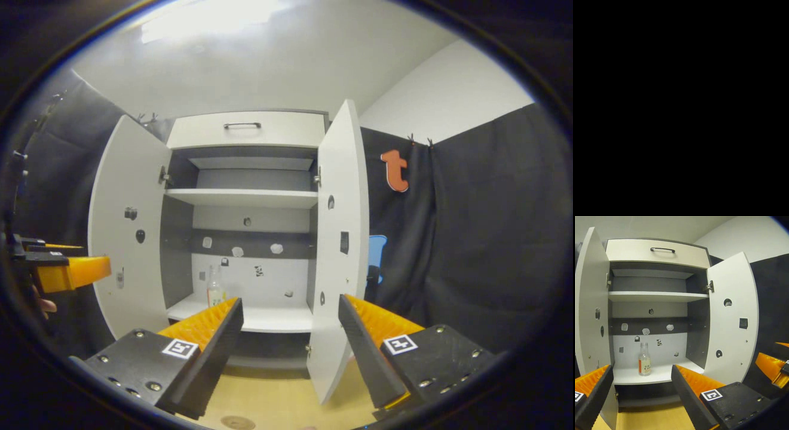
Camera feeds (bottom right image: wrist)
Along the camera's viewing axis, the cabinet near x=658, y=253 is 43.2 centimetres out.
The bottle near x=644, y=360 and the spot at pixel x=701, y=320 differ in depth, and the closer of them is the bottle near x=644, y=360.
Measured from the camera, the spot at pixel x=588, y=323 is 18.0 centimetres away.
